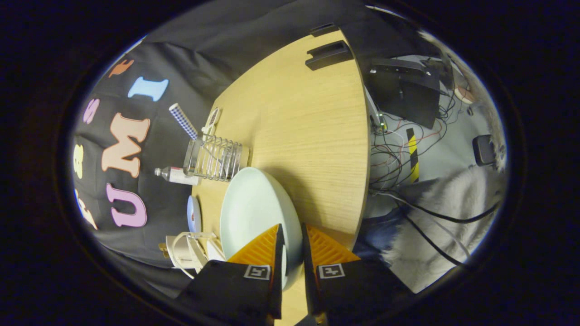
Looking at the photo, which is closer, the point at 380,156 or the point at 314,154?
the point at 314,154

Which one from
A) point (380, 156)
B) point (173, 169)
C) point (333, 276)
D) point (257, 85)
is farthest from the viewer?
point (380, 156)

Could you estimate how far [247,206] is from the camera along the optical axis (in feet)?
0.721

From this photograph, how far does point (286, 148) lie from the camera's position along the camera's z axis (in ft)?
0.633

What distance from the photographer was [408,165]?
0.583 metres

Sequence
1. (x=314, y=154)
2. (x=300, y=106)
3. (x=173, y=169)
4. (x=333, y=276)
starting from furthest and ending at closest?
(x=173, y=169) → (x=300, y=106) → (x=314, y=154) → (x=333, y=276)

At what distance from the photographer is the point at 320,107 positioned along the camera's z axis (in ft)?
0.542

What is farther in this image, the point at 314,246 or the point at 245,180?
the point at 245,180

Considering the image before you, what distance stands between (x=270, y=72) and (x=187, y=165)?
0.299 meters

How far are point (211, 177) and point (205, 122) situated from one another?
756 millimetres

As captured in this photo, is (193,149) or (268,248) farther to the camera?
(193,149)

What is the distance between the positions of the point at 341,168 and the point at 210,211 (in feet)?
1.327

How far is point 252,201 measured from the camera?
8.31 inches

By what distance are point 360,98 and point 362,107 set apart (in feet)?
0.051

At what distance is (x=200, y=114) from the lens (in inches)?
28.11

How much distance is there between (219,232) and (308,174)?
319 mm

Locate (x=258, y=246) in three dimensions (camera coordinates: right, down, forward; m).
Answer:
(-0.026, 0.067, 0.094)

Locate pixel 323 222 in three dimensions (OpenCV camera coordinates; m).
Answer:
(0.030, 0.062, 0.137)

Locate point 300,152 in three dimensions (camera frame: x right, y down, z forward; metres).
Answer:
(0.009, -0.022, 0.174)

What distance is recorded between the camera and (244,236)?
8.42 inches

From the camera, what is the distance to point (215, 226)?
345mm

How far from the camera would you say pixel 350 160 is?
0.130 m

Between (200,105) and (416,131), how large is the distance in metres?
1.238
